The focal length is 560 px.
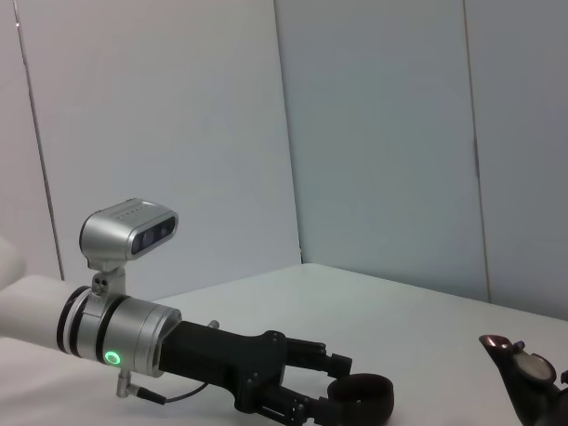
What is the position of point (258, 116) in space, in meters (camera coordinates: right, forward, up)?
(-0.043, 0.960, 0.164)

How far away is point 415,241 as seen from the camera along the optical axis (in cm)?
79.8

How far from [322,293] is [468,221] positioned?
0.23 m

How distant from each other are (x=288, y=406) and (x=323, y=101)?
60.5 centimetres

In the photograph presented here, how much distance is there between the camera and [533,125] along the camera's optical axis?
0.62m

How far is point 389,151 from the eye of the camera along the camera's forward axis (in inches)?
31.64

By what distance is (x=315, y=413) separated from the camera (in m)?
0.39

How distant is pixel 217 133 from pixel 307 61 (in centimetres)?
18.6

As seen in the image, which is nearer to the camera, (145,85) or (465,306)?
(465,306)

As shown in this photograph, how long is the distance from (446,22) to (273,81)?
0.35 metres

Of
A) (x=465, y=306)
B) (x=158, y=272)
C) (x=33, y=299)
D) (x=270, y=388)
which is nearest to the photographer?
(x=270, y=388)

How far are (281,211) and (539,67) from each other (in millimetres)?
511

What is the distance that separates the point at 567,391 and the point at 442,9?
0.53 m

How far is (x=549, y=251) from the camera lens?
0.63 metres

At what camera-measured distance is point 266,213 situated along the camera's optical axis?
0.98 metres

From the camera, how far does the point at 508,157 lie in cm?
64.9

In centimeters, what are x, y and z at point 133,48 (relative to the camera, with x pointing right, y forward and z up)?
(-22.1, 83.9, 24.2)

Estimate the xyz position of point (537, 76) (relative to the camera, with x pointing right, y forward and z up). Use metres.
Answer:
(0.271, 0.601, 0.146)

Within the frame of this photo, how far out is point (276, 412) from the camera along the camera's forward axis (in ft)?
1.29

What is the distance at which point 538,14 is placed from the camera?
58.7cm

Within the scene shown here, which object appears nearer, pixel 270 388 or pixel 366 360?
pixel 270 388

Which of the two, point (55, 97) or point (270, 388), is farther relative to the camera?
point (55, 97)

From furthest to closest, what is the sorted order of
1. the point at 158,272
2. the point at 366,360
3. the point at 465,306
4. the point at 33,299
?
the point at 158,272, the point at 465,306, the point at 366,360, the point at 33,299
